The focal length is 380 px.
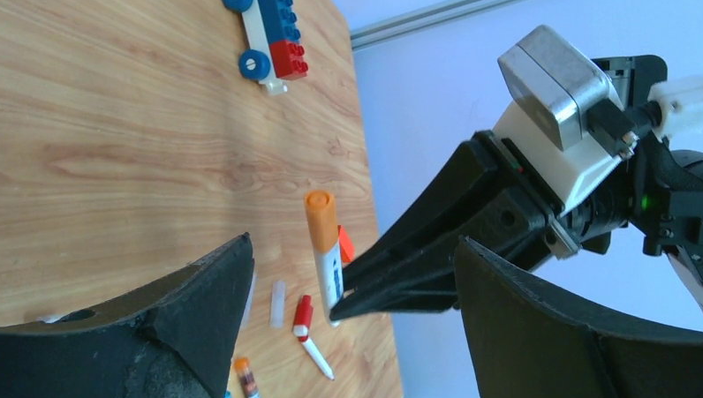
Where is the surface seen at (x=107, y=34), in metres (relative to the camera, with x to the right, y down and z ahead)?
(-0.147, -0.099, 0.231)

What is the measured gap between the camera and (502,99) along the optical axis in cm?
69.5

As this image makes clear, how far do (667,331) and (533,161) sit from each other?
135 mm

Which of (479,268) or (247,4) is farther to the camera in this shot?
(247,4)

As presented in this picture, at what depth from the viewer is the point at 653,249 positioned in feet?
0.739

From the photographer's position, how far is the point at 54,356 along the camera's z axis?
0.051 m

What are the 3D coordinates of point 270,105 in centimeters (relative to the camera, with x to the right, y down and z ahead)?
(-8.5, -9.8, 40.3)

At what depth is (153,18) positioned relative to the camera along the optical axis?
268 mm

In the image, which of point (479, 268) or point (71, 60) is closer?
point (479, 268)

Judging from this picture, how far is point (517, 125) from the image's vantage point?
0.192 metres

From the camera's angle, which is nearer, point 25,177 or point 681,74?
point 25,177

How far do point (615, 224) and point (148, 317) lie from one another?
264 millimetres

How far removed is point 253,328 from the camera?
1.030ft

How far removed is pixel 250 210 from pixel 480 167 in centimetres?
21.6

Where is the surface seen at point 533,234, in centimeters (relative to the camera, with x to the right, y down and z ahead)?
(8.6, 1.7, 17.8)

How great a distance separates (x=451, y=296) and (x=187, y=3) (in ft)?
0.975

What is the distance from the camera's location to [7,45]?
0.180m

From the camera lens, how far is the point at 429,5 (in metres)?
0.720

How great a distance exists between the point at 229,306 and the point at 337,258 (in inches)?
2.61

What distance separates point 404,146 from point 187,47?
0.511 metres

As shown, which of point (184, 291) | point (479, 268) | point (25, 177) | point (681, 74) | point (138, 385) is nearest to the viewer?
point (138, 385)

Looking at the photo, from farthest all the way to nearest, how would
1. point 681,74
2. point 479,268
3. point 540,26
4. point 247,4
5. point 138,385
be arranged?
point 681,74, point 247,4, point 540,26, point 479,268, point 138,385

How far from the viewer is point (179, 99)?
0.918 feet
